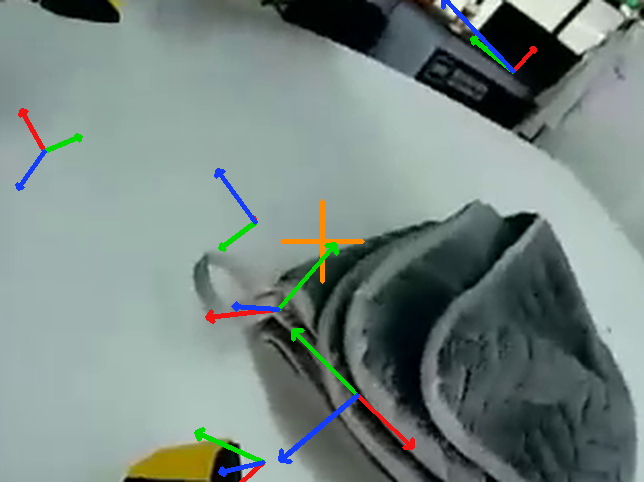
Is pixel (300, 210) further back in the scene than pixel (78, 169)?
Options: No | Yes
Yes
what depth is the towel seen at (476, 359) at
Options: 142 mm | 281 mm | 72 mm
142 mm
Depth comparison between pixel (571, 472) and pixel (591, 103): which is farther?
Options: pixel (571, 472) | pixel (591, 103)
pixel (591, 103)
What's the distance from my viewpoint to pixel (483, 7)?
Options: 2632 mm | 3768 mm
3768 mm
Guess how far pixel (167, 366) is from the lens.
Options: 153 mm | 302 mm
153 mm
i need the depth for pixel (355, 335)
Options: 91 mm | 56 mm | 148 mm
148 mm
